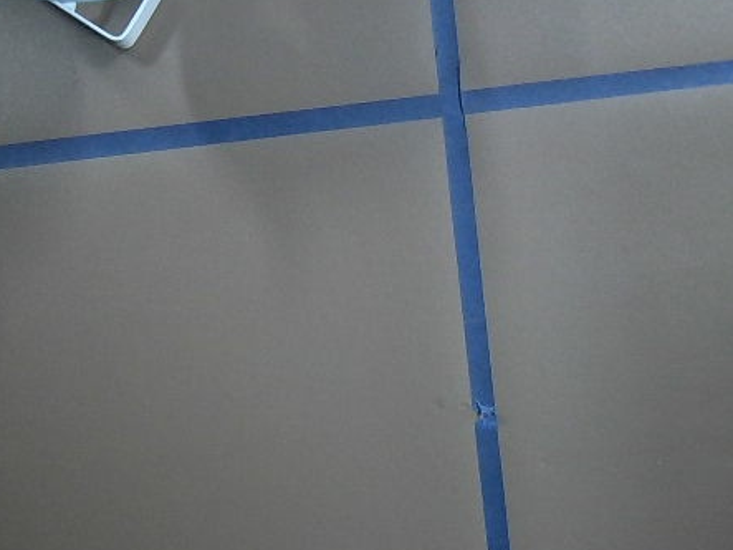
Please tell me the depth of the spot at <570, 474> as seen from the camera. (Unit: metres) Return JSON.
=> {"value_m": 0.341}
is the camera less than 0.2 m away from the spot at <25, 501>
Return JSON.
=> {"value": false}
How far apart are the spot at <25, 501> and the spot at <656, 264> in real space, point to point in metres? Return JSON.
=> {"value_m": 0.291}
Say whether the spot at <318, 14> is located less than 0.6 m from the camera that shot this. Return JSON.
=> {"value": true}
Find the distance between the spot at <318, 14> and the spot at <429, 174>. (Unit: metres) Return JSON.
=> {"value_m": 0.081}
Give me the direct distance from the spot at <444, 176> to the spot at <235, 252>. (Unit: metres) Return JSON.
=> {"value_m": 0.094}
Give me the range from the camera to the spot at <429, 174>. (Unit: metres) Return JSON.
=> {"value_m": 0.330}
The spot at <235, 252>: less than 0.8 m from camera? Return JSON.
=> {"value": true}
